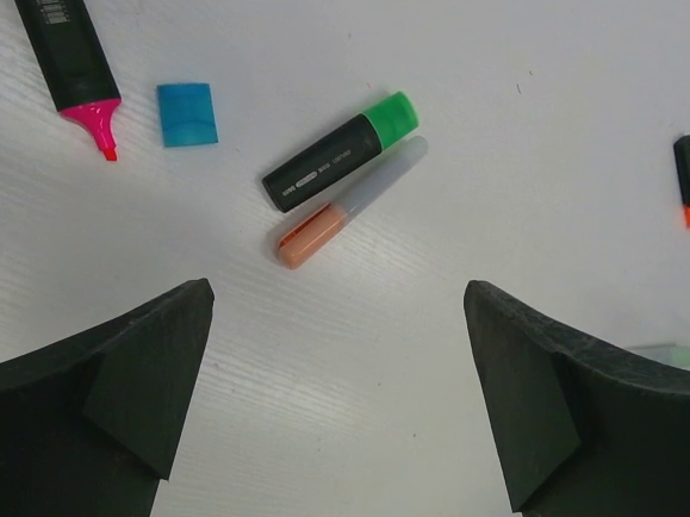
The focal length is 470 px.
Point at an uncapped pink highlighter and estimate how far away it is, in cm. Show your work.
Pixel: (66, 41)
Edge pixels: (36, 60), (96, 36)
Apparent size = sqrt((96 - 36)^2 + (60 - 36)^2) = 65 px
Real size: about 2.6 cm
Depth = focal length * real size / apparent size = 470 * 2.6 / 65 = 18.8 cm
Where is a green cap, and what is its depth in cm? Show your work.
Pixel: (391, 119)
Edge pixels: (381, 100), (403, 137)
Apparent size = sqrt((403 - 381)^2 + (137 - 100)^2) = 43 px
Real size: about 2.6 cm
Depth = focal length * real size / apparent size = 470 * 2.6 / 43 = 28.4 cm
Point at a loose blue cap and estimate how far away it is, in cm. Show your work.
Pixel: (186, 116)
Edge pixels: (184, 83), (189, 145)
Apparent size = sqrt((189 - 184)^2 + (145 - 83)^2) = 62 px
Real size: about 3.0 cm
Depth = focal length * real size / apparent size = 470 * 3.0 / 62 = 22.7 cm
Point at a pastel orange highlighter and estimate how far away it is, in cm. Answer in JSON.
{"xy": [310, 235], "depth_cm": 26.5}
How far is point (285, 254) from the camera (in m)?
0.262
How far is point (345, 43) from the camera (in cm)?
27.6
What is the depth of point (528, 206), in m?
0.374
